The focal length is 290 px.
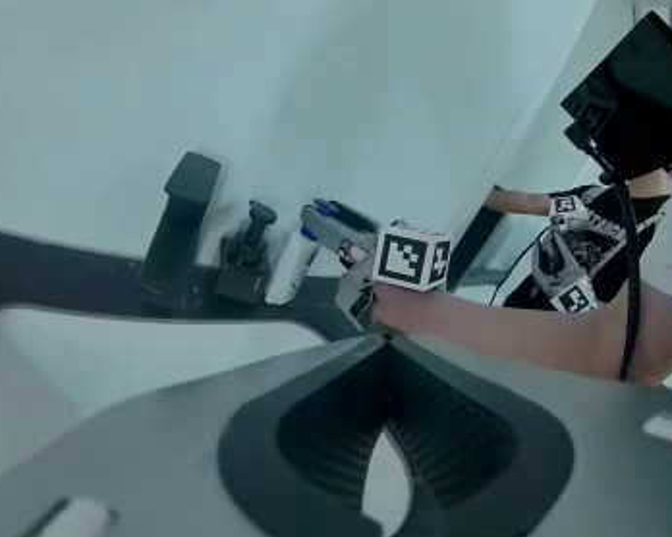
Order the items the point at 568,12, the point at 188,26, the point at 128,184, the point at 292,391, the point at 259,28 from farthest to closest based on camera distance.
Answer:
1. the point at 568,12
2. the point at 128,184
3. the point at 259,28
4. the point at 188,26
5. the point at 292,391

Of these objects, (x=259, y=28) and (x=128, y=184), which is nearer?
(x=259, y=28)

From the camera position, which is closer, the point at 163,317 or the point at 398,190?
the point at 163,317

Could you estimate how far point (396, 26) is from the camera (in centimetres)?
31.4

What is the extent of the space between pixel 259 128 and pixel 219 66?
0.09 m

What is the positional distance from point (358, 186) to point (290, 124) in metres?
0.17

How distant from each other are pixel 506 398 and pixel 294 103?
15.19 inches

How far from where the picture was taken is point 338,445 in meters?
0.09

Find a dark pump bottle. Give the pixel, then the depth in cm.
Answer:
[244,255], 39.2 cm

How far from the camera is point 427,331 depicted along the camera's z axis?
1.115 feet

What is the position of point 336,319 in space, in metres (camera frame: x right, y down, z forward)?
(0.001, 0.089, 0.516)

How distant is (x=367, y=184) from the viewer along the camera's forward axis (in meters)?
0.49

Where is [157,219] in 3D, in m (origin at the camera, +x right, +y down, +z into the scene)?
(-0.240, -0.056, 0.369)

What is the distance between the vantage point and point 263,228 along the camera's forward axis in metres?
0.38

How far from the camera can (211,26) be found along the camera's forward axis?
242mm

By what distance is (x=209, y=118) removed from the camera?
0.31 meters

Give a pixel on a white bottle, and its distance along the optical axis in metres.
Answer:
(288, 267), 0.420 metres

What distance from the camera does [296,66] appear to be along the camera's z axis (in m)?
0.31

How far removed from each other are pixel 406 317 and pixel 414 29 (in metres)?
0.41
